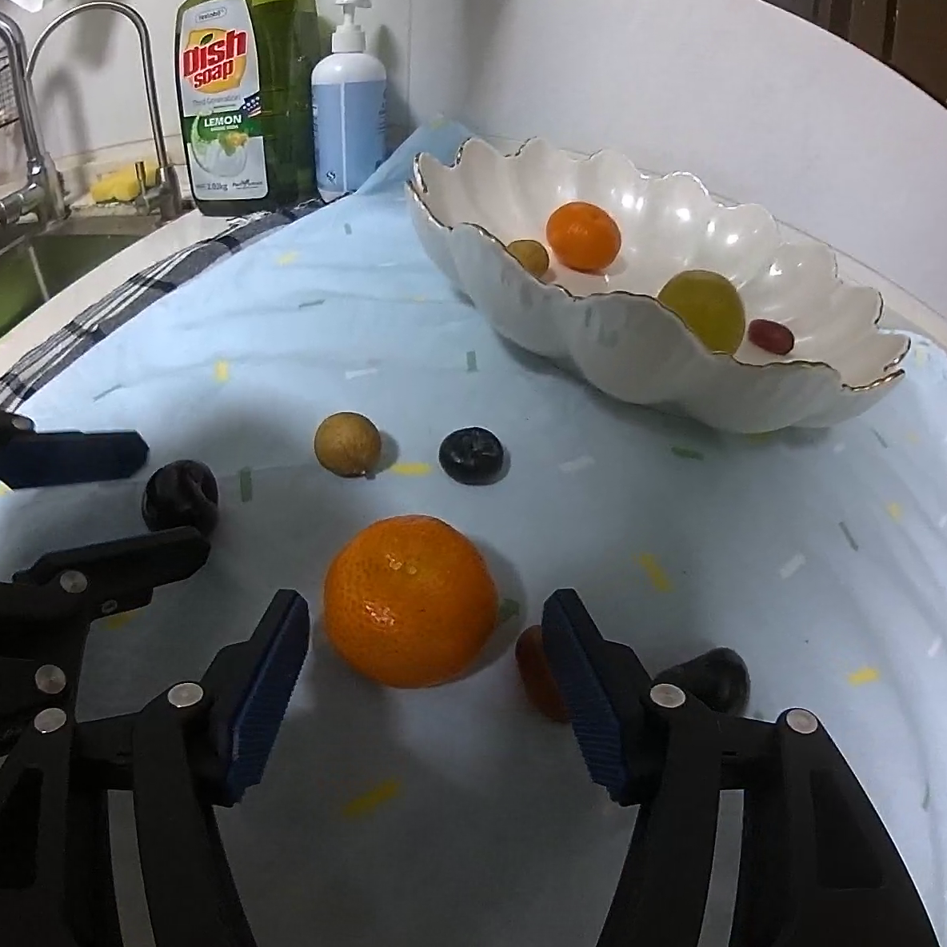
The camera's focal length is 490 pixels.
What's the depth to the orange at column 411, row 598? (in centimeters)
approx. 11.0 centimeters

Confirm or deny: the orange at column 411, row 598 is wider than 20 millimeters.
yes

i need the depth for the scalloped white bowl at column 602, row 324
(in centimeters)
approx. 14.6 centimeters

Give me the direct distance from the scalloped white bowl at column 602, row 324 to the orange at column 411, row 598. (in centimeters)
approx. 10.3 centimeters

